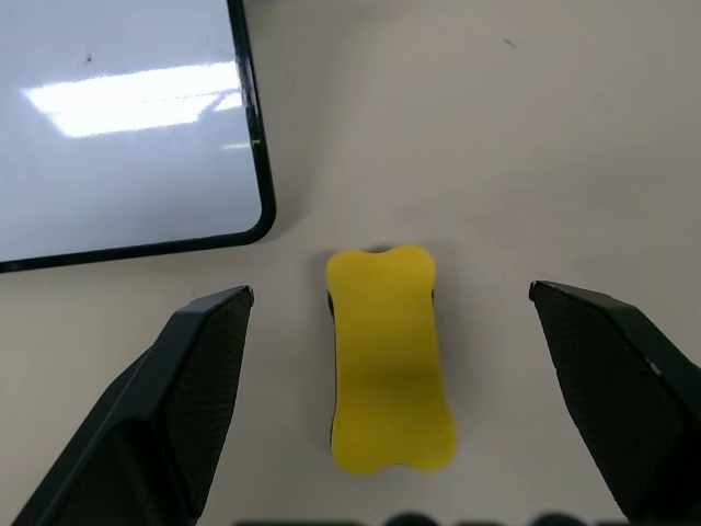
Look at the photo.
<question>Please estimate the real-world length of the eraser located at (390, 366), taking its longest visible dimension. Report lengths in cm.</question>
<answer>Looks like 6.8cm.</answer>
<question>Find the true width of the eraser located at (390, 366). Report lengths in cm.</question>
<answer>I'd say 3.2cm.</answer>
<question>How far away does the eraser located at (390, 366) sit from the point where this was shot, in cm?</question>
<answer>The camera is 13.4cm from the eraser located at (390, 366).</answer>
